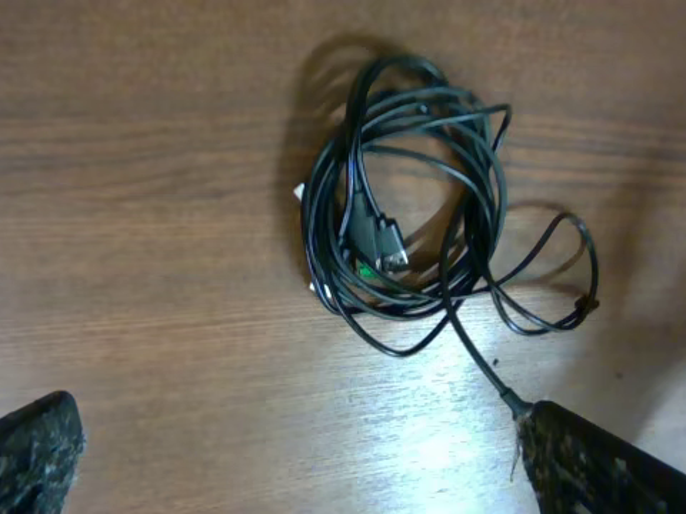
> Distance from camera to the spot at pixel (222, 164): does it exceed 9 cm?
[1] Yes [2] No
[1]
